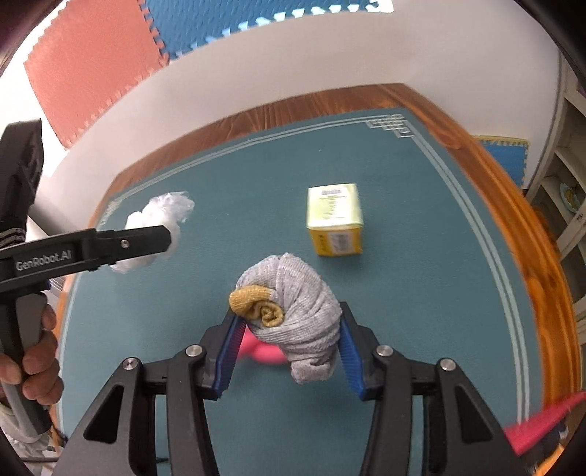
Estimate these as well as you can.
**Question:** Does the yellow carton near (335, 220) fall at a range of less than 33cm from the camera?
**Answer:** Yes

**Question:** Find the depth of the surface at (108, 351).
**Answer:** 22.5cm

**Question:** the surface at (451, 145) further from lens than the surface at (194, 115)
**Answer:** No

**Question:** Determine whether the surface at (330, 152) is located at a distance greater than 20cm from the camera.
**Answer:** Yes

